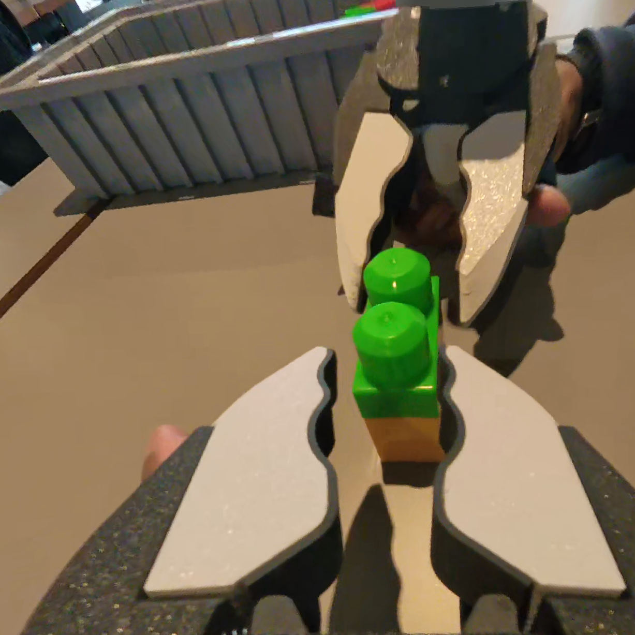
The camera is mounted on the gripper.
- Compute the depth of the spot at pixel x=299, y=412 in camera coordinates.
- 10 cm
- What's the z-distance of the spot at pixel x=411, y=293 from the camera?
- 16 cm
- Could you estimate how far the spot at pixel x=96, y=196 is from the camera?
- 50 cm
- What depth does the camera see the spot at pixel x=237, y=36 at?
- 60 cm
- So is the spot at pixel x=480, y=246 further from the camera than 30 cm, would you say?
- no
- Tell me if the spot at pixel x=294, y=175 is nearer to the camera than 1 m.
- yes
